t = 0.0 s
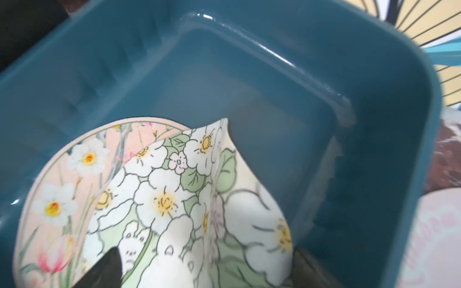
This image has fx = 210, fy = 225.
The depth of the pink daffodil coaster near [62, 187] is 0.158 m.
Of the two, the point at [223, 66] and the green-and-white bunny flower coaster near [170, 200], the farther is the point at [223, 66].
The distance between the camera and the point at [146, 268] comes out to 0.149 m.
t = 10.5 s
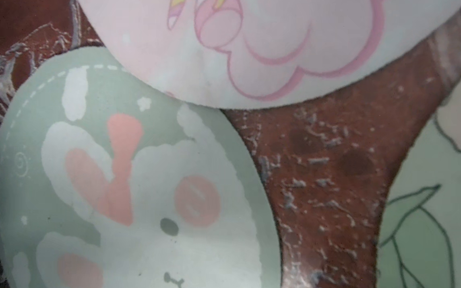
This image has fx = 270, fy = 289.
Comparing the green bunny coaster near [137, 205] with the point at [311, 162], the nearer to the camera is the point at [311, 162].
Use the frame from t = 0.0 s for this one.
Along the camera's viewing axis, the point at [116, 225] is 0.152 m out.
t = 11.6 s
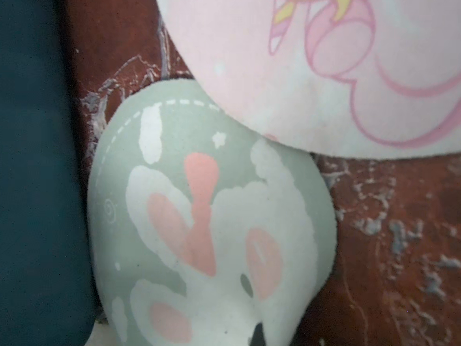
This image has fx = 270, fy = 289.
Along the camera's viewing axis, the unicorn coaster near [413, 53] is 0.061 m out.
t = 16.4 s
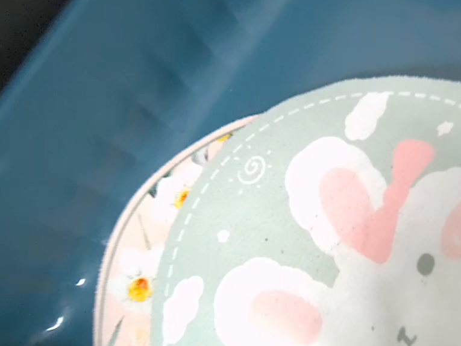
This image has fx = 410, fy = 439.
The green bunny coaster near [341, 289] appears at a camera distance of 0.152 m.
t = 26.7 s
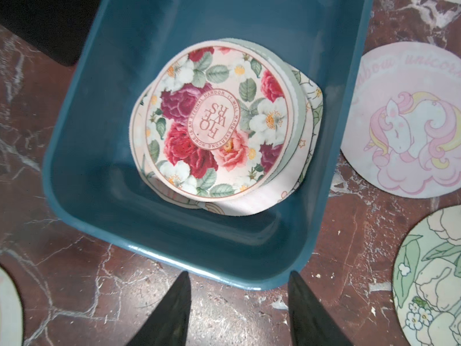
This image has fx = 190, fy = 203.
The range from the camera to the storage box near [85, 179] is 0.209 m.
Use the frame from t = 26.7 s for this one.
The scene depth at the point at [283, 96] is 0.211 m.
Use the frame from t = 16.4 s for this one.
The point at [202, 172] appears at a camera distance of 0.219 m.
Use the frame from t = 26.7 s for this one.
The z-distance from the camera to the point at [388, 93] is 0.228 m.
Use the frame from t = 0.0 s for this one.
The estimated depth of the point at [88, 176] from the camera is 0.164 m.
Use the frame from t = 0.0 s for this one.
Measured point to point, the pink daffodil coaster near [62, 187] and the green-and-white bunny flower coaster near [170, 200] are 0.094 m apart.
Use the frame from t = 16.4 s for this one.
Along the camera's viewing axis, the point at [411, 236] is 0.132 m out.
